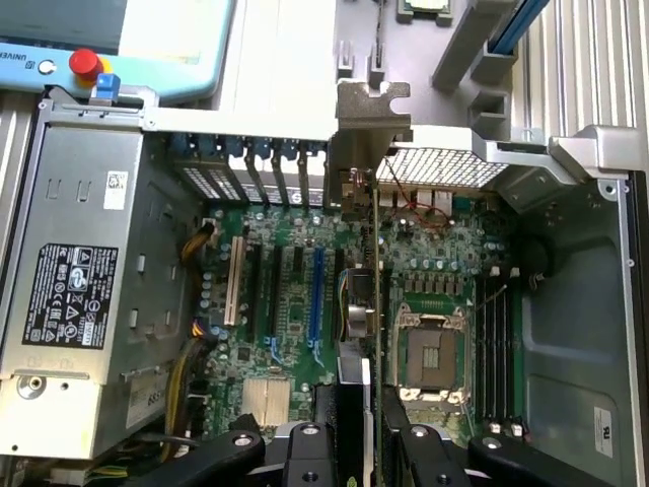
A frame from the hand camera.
Prompt: What's the spatial distance between the processor socket at (432, 355) and the motherboard at (285, 324)?
Response: 14.7 cm

Prompt: Tell me how far into the scene the motherboard at (285, 324) sits, measured from the camera.
Response: 39.4 cm

Prompt: How far into the scene is the processor socket at (432, 355), counting from the camera?
Response: 39.0 cm

Prompt: Pixel (447, 354): less than 20 cm from camera? Yes or no?
Response: no

